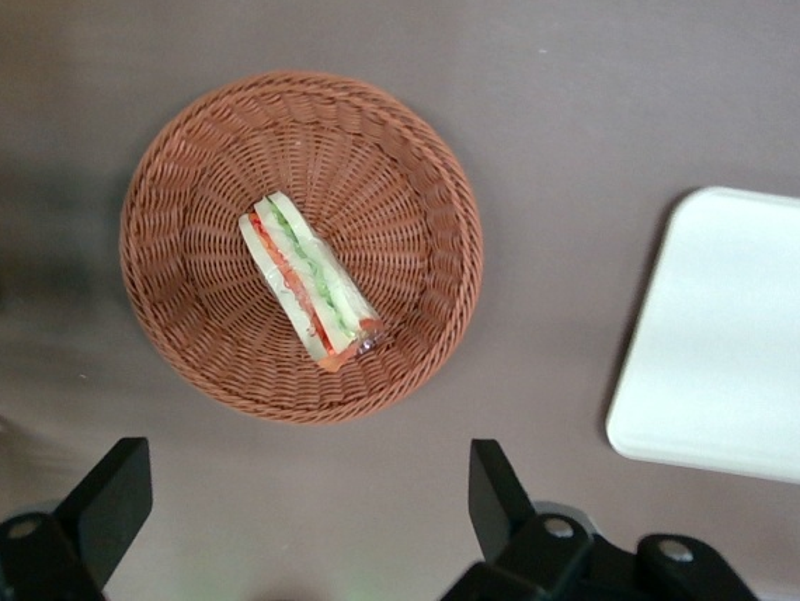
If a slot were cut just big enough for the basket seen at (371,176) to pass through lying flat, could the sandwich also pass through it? yes
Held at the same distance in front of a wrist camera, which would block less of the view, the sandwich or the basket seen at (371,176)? the sandwich
